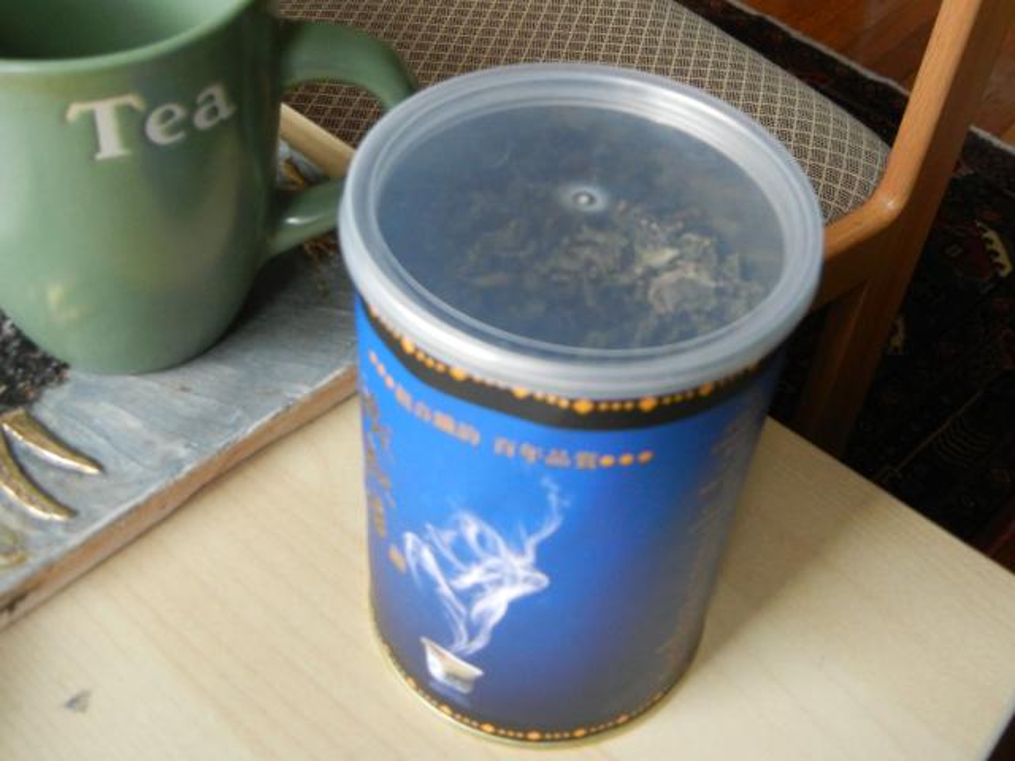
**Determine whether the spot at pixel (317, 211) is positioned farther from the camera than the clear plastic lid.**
Yes

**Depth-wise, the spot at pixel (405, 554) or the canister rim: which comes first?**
canister rim

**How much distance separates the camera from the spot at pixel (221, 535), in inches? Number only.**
17.7

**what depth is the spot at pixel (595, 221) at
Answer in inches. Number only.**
14.2

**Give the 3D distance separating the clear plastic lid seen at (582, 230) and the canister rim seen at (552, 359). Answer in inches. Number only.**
1.7

